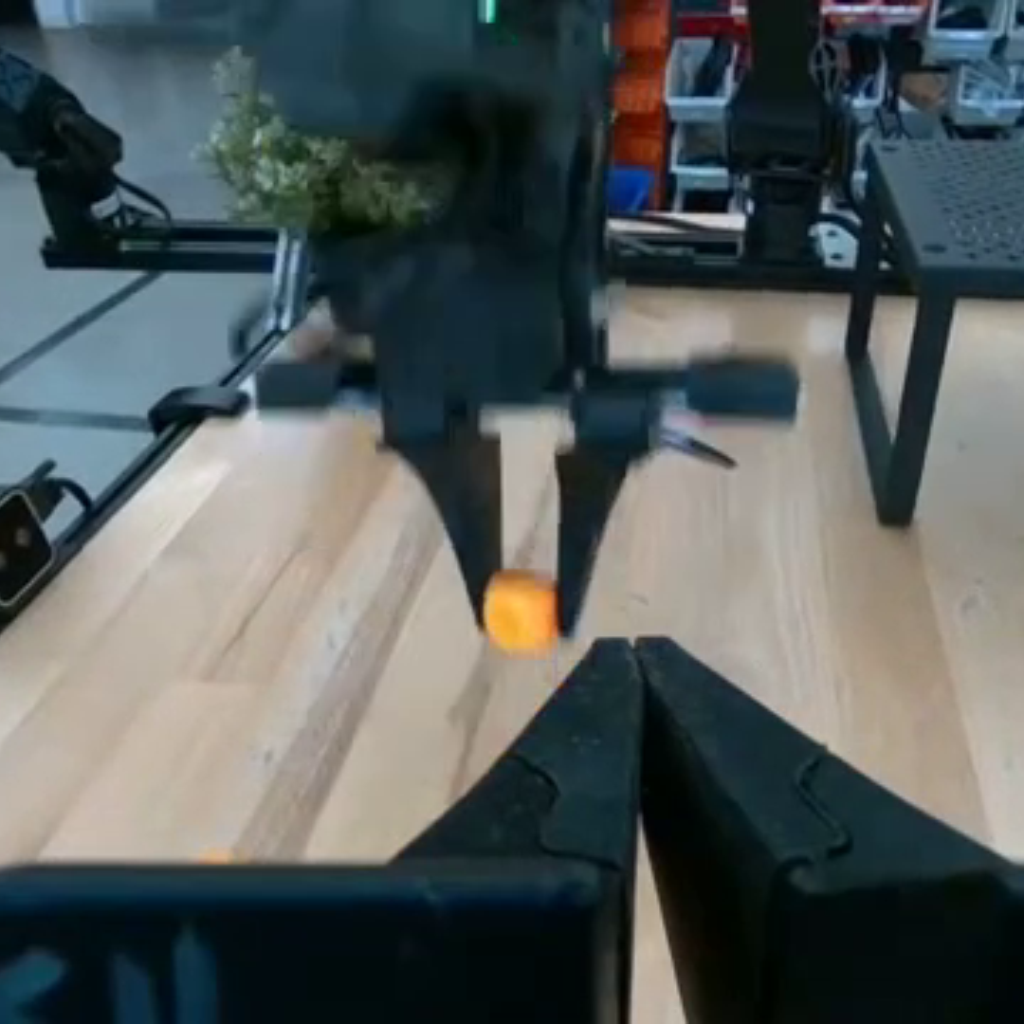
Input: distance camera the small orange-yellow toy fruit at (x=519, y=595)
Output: 321 millimeters from the camera.
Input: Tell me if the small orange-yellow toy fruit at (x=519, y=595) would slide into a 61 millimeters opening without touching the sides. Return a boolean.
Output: true
